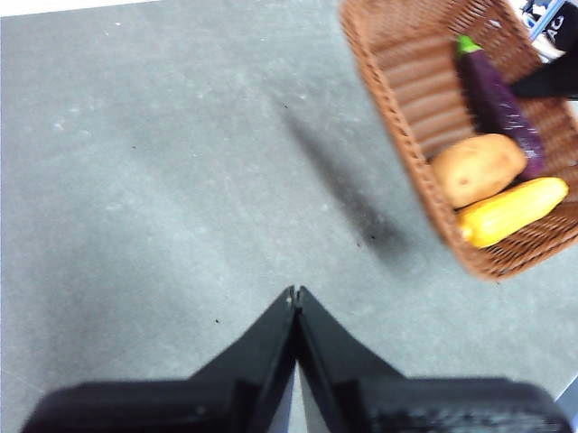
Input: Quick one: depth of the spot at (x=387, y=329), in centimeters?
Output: Approximately 44.0 centimeters.
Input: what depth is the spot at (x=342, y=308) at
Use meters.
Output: Roughly 0.441 meters.
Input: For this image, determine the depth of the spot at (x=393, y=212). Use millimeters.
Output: It's roughly 533 millimeters from the lens.
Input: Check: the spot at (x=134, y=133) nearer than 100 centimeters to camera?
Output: yes
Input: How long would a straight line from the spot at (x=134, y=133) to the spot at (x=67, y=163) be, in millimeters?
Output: Looks like 86 millimeters.
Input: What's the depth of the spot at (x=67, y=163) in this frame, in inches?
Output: The depth is 18.2 inches.
